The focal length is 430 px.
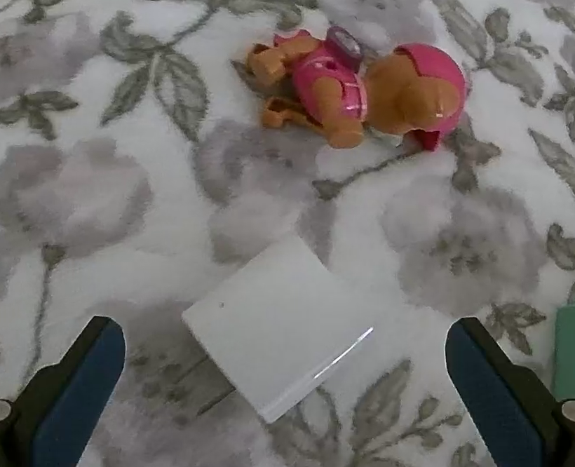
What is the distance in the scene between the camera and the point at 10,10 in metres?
0.157

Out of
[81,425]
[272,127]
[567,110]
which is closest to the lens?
[81,425]

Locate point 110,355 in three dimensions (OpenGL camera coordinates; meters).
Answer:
(-0.044, -0.031, -0.099)

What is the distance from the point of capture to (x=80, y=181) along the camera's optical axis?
0.146 metres

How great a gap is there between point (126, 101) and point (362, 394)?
140 mm

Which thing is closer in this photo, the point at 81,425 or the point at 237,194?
the point at 81,425

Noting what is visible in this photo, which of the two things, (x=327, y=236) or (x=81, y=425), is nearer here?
(x=81, y=425)

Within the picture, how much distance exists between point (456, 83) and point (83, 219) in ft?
0.473

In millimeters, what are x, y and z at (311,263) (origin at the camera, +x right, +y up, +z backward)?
(7, -9, -127)

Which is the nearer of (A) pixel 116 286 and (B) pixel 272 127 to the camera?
(A) pixel 116 286

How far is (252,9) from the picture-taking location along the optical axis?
171mm

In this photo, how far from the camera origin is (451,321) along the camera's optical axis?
0.153 meters

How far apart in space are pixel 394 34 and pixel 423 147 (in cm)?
5.8

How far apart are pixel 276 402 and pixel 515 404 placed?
2.43 inches

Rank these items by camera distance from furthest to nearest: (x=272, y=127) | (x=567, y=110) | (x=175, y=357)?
1. (x=567, y=110)
2. (x=272, y=127)
3. (x=175, y=357)

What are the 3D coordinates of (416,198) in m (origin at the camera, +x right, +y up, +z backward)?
(0.050, 0.013, -0.162)

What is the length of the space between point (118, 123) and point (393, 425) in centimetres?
15.2

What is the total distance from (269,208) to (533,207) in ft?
0.383

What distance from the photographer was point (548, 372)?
15.4cm

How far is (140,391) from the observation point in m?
0.133

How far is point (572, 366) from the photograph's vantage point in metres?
0.141

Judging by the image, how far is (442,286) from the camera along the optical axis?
0.156 meters

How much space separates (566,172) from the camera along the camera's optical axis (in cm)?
17.7
